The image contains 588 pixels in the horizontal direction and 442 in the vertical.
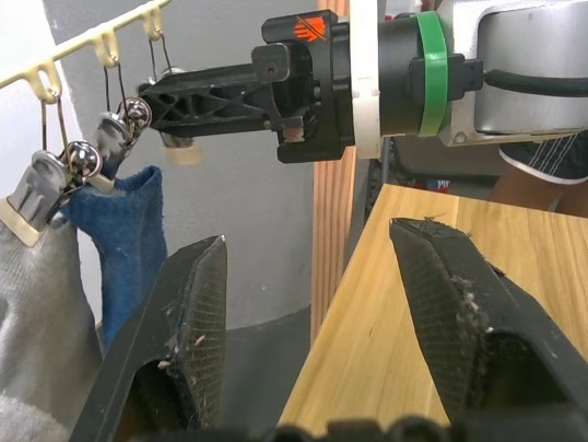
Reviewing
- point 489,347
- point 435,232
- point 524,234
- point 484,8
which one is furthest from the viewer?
point 524,234

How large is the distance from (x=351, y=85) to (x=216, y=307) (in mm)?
110

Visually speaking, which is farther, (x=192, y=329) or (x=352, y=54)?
(x=352, y=54)

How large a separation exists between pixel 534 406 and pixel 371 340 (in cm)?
30.3

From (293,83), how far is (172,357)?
12.2cm

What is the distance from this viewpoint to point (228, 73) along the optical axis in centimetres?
16.9

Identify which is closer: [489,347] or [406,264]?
[489,347]

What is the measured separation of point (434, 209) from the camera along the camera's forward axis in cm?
53.6

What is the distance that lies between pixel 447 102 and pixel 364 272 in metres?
0.287

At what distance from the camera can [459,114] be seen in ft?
0.534

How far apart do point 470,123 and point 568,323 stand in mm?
314

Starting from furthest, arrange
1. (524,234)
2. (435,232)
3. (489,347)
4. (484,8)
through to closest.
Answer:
1. (524,234)
2. (484,8)
3. (435,232)
4. (489,347)

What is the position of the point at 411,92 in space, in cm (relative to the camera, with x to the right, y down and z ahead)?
(4.3, -4.7, 15.9)

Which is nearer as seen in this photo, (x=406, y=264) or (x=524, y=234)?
(x=406, y=264)

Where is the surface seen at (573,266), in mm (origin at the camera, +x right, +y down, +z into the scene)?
(293, 48, 459)

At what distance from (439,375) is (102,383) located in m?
0.059

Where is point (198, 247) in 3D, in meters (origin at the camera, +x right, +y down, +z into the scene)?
(-0.021, 0.006, 0.093)

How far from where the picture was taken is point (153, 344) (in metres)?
0.066

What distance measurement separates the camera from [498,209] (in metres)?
0.542

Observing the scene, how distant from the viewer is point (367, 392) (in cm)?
31.8

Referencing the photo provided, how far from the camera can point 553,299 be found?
0.414 m

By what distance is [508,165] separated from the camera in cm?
83.8

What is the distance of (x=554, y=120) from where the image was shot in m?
0.150
